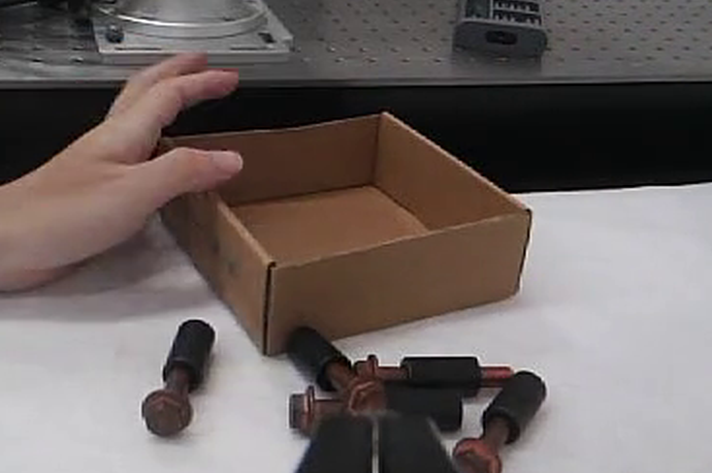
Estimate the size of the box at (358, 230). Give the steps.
Real size ≈ 17.7 cm
Endpoints: (185, 250), (528, 211)
Size in the image = √((528 - 185)² + (250 - 211)²) = 345 px
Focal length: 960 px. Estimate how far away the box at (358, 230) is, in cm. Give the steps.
Depth = focal length · real size / size in the image = 960 · 17.7 / 345 = 49.3 cm
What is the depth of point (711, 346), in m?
0.477
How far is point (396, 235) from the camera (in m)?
0.535
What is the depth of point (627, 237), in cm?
57.8
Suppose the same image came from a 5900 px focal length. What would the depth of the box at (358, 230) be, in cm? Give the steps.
Depth = focal length · real size / size in the image = 5900 · 17.7 / 345 = 302.7 cm
